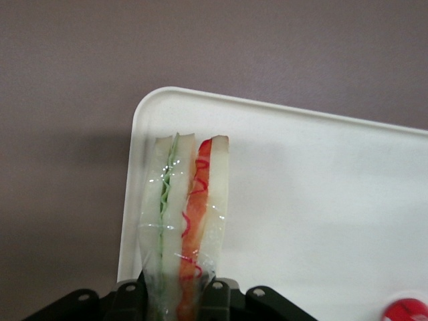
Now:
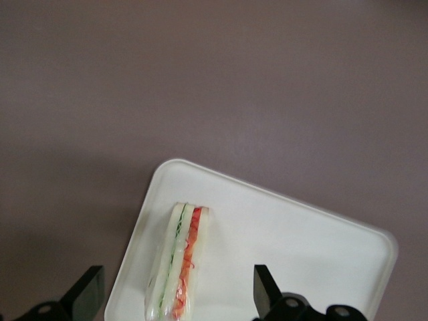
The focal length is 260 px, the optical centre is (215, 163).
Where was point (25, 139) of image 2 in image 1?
out of view
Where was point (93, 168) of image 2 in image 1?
[45, 129]
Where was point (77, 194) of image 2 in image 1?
[34, 171]
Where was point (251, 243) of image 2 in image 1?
[300, 199]
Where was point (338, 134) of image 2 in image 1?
out of view
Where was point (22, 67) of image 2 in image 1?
out of view
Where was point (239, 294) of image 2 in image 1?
[293, 273]
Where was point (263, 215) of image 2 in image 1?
[314, 154]
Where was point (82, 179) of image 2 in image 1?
[35, 149]
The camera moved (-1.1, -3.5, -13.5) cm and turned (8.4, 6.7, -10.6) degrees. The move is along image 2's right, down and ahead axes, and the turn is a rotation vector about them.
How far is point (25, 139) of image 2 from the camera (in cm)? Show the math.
Same point in image 1: out of view, so can't triangulate
Depth ~ 35.1 cm
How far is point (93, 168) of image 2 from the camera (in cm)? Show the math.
Same point in image 1: (45, 129)
Lens distortion: small
Corrected for the turn = (45, 129) rotated by (-8.4, -6.7, 10.6) degrees = (8, 130)
Parallax in x = 8 - 93 = -85 px
Pixels from centre = 8 - 215 = -207 px
Depth = (focal length * move right - pixels from centre * move ahead) / parallax = (260 * (-1.1) - (-207) * (-13.5)) / (-85) = (-286 - 2794.5) / (-85) = -3080.5 / (-85) = 36.2 cm
